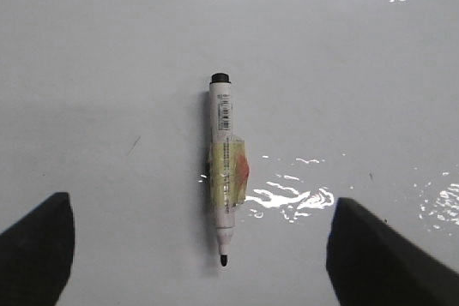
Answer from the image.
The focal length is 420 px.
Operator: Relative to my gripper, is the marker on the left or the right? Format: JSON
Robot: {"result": "right"}
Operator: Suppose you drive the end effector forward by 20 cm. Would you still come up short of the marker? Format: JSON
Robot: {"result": false}
